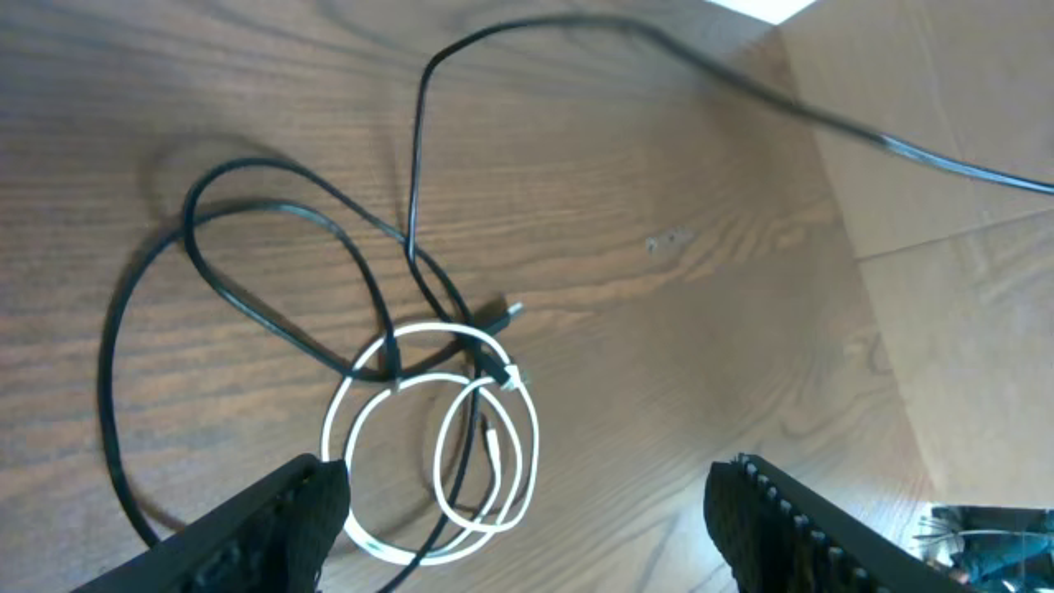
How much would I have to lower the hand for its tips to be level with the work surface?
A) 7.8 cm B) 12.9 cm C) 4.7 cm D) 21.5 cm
D)
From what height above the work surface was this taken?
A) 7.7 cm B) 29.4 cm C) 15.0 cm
B)
